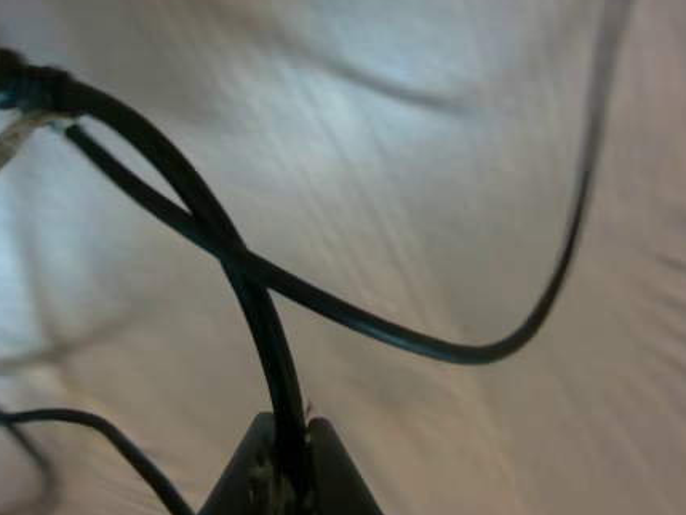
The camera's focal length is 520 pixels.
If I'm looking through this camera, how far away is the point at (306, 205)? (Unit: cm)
20.1 centimeters.
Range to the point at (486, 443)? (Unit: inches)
12.6 inches.
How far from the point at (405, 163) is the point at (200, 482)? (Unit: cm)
21.1 centimeters.
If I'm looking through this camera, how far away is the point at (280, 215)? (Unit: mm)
200 millimeters.
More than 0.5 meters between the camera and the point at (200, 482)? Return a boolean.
False
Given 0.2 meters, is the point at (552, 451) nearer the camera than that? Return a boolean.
False
